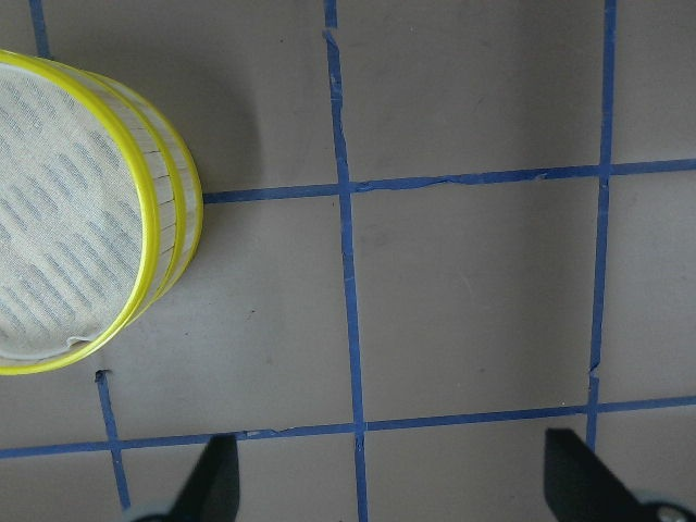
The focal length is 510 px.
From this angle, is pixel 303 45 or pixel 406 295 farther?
pixel 406 295

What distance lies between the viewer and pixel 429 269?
47.2 centimetres

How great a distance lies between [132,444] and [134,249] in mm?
242

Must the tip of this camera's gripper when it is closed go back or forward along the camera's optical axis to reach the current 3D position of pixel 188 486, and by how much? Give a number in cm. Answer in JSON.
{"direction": "back", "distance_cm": 4.3}

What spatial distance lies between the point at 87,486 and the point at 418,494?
34.0 cm

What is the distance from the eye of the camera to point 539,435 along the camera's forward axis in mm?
514

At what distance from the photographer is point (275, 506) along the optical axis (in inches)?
20.67

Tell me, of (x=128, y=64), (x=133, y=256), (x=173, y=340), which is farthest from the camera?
(x=173, y=340)

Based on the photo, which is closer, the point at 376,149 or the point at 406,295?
the point at 376,149

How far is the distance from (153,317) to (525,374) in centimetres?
36.3

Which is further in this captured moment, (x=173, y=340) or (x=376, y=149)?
(x=173, y=340)

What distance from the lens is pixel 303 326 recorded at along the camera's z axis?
0.48 m

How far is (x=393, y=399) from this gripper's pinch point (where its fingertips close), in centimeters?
35.1

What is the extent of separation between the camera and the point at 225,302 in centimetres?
47.4

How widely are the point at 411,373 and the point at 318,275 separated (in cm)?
13.4

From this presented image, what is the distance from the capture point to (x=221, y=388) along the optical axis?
494mm

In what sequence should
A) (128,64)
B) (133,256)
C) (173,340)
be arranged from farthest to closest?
(173,340)
(128,64)
(133,256)

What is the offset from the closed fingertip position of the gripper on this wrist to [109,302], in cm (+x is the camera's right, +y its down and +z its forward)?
(-19.1, -2.6, 21.7)

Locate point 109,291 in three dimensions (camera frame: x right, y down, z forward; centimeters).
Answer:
(-17.9, 2.3, 37.6)

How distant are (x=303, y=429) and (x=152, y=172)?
295 millimetres

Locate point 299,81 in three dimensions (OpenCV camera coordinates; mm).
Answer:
(-43, -153, 431)

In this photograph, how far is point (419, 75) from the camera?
433mm

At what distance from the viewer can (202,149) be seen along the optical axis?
1.449 feet

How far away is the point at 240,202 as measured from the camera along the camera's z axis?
45.3cm

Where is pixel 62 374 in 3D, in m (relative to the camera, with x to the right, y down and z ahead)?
(-0.277, 0.110, 0.487)

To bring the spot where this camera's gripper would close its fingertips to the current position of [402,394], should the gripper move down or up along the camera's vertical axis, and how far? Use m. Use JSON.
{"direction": "down", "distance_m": 0.074}

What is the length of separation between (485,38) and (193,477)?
0.42m
